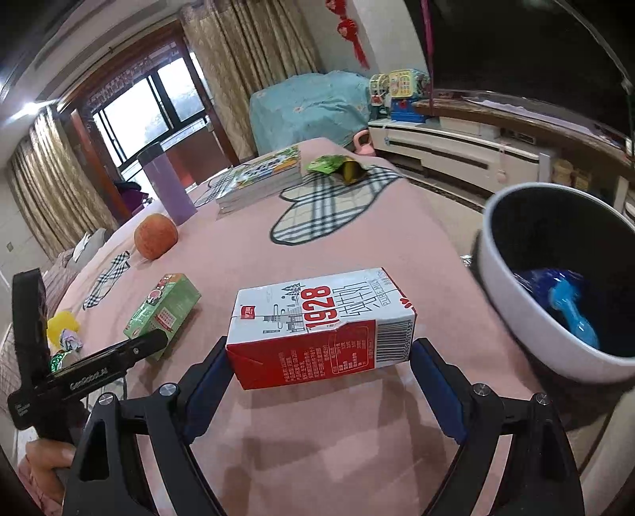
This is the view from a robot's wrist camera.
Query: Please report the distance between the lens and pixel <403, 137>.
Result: about 1.213 m
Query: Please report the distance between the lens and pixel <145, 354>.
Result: about 0.153 m
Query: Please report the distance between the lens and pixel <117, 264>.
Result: about 0.462 m
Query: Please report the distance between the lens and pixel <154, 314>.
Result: about 0.177 m
